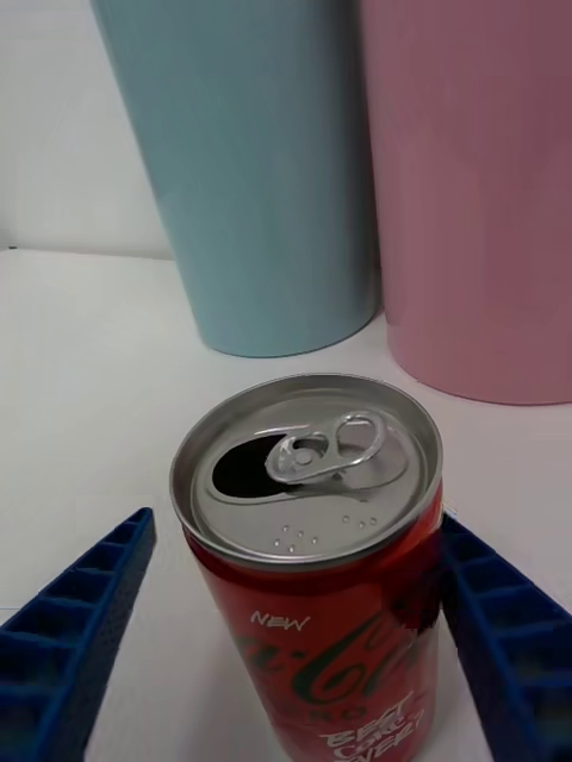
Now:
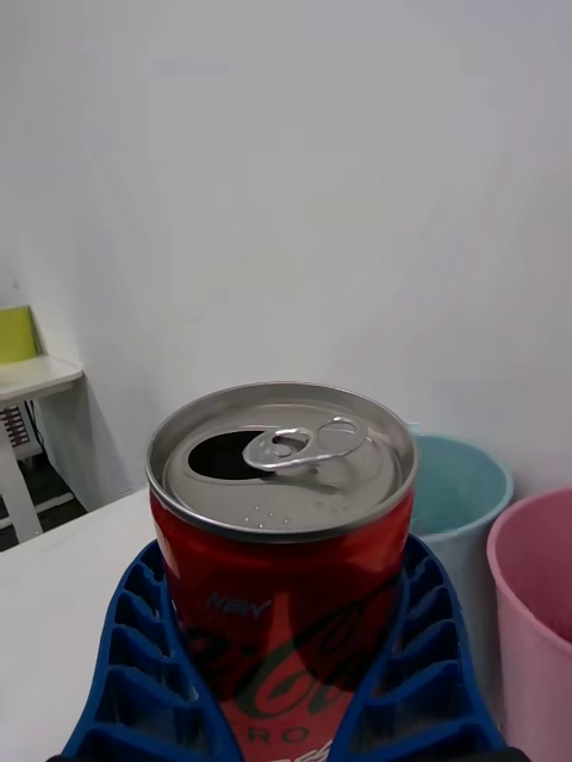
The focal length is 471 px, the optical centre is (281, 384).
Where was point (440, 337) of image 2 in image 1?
out of view
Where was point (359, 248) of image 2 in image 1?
out of view
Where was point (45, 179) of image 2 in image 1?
out of view
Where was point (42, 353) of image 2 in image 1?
out of view
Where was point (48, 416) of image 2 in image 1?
out of view
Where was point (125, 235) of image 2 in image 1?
out of view
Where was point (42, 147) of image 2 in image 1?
out of view
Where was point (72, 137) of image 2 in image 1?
out of view
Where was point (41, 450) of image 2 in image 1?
out of view
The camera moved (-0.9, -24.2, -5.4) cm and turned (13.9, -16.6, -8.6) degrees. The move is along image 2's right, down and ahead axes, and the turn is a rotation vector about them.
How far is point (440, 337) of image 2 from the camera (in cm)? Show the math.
In image 1: out of view, so can't triangulate
Depth ≈ 40.1 cm
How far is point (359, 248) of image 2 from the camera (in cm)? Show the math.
In image 1: out of view, so can't triangulate
Depth ≈ 44.1 cm
